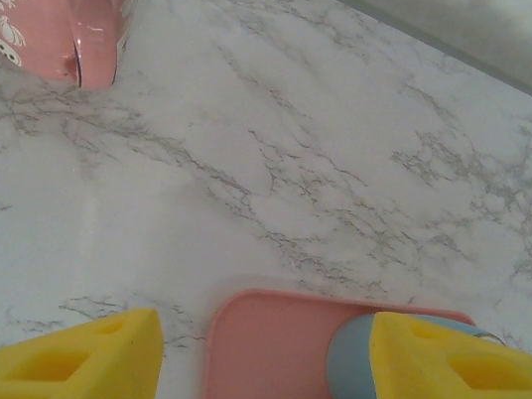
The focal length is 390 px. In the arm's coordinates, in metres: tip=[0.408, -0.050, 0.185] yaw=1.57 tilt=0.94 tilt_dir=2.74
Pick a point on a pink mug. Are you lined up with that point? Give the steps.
Pink mug: pixel (59, 25)
Where the gripper would land if lowered vertically: (139, 334)
Gap right in the image ≈ -0.070 m
Gap up in the image ≈ 0.154 m
Image right, in the arm's axes = (cos(yaw), sin(yaw)) = (cos(1.57), sin(1.57)) = (0.001, 1.000)
Image up, in the arm's axes = (-sin(yaw), cos(yaw)) = (-1.000, 0.001)
Move = gap right × image right + gap up × image up = -0.070 × (0.001, 1.000) + 0.154 × (-1.000, 0.001) = (-0.154, -0.070) m
Goal = tip + move = (0.408, -0.050) + (-0.154, -0.070) = (0.254, -0.120) m
Length of the move = √((-0.154)² + (-0.070)²) = 0.169 m
Lined up (within 0.02 m)? 0.169 ≥ 0.02, so no
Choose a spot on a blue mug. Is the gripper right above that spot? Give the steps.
Blue mug: pixel (349, 375)
Where the gripper would land if lowered vertically: (139, 334)
Gap right in the image ≈ 0.138 m
Gap up in the image ≈ -0.025 m
Image right, in the arm's axes = (cos(yaw), sin(yaw)) = (cos(1.57), sin(1.57)) = (0.001, 1.000)
Image up, in the arm's axes = (-sin(yaw), cos(yaw)) = (-1.000, 0.001)
Move = gap right × image right + gap up × image up = 0.138 × (0.001, 1.000) + (-0.025) × (-1.000, 0.001) = (0.025, 0.138) m
Goal = tip + move = (0.408, -0.050) + (0.025, 0.138) = (0.433, 0.088) m
Length of the move = √(0.025² + 0.138²) = 0.140 m
Lined up (within 0.02 m)? 0.140 ≥ 0.02, so no
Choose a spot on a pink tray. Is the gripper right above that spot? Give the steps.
Pink tray: pixel (266, 394)
Where the gripper would land if lowered vertically: (139, 334)
Gap right in the image ≈ 0.088 m
Gap up in the image ≈ -0.037 m
Image right, in the arm's axes = (cos(yaw), sin(yaw)) = (cos(1.57), sin(1.57)) = (0.001, 1.000)
Image up, in the arm's axes = (-sin(yaw), cos(yaw)) = (-1.000, 0.001)
Move = gap right × image right + gap up × image up = 0.088 × (0.001, 1.000) + (-0.037) × (-1.000, 0.001) = (0.037, 0.088) m
Goal = tip + move = (0.408, -0.050) + (0.037, 0.088) = (0.445, 0.038) m
Length of the move = √(0.037² + 0.088²) = 0.095 m
Lined up (within 0.02 m)? 0.095 ≥ 0.02, so no
